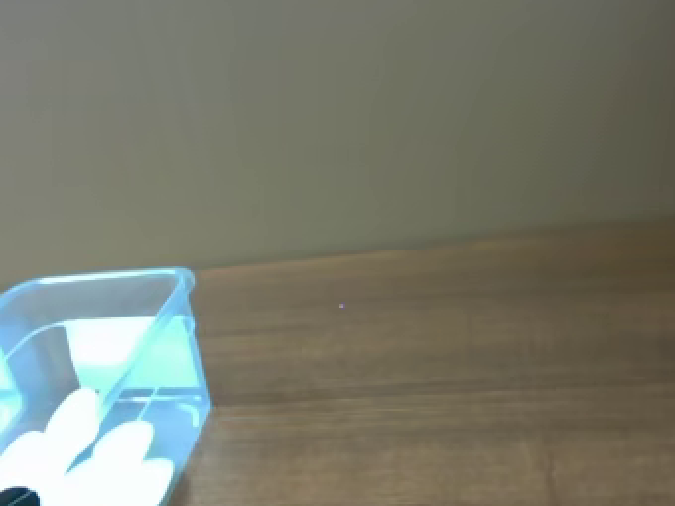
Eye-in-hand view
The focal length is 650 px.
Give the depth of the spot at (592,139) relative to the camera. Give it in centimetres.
58.1 cm.
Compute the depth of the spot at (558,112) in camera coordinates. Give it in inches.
22.5 in.
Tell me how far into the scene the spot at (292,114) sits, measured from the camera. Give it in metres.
0.590 m.
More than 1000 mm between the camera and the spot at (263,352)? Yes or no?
No.
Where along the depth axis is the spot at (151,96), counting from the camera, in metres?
0.591 m.
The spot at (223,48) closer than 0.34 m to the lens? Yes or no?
No.
